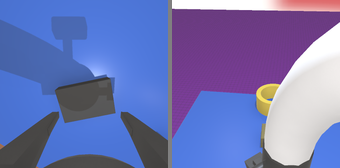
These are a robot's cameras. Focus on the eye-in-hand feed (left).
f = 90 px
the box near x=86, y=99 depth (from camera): 16.9 cm.
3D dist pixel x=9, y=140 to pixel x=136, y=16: 39.1 cm.
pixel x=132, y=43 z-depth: 16.8 cm.
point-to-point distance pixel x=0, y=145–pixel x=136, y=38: 64.6 cm.
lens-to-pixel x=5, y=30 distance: 16.9 cm.
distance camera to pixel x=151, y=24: 16.0 cm.
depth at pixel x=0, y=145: 41.1 cm.
